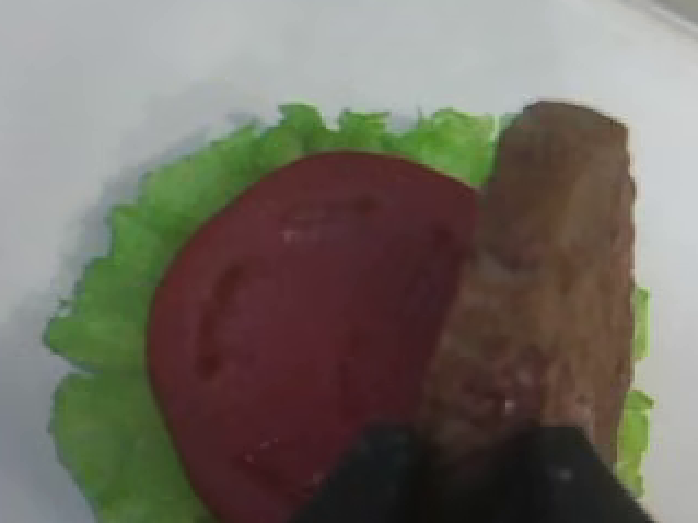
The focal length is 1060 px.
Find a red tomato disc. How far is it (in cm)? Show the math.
Position in the image: (298, 316)
Edges: (171, 436), (467, 187)
Size in the image = sqrt((467 - 171)**2 + (436 - 187)**2) = 387 px
Actual size ~ 7.6 cm
Distance = focal length * actual size / size in the image = 1060 * 7.6 / 387 = 20.8 cm
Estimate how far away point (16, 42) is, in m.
0.227
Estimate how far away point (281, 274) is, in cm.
20.8
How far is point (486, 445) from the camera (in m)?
0.116
